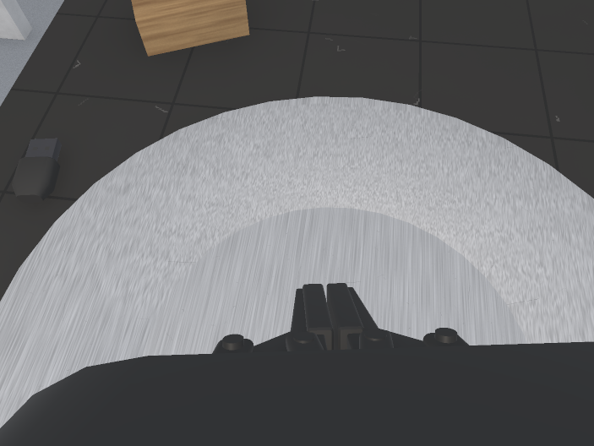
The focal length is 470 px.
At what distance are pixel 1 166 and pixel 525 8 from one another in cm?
28.0

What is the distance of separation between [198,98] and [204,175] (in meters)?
0.057

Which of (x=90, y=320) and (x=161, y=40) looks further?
(x=161, y=40)

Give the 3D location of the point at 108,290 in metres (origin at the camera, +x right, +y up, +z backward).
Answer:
(-0.068, -0.024, -0.167)

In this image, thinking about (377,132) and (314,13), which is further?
(314,13)

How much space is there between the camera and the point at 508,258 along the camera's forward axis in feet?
0.574

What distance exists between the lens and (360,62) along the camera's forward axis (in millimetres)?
240

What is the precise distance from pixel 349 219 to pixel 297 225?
0.021 m

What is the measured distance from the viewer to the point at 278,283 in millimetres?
175

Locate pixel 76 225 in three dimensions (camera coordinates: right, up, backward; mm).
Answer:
(-83, -1, -175)

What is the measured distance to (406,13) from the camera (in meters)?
0.259

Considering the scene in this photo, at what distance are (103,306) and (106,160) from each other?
75 mm

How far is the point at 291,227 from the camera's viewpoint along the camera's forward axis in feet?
0.613

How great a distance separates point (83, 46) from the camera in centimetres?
24.9

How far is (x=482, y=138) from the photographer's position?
19.4cm

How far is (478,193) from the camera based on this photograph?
7.29 inches

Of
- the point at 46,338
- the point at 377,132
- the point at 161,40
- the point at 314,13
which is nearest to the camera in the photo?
the point at 46,338
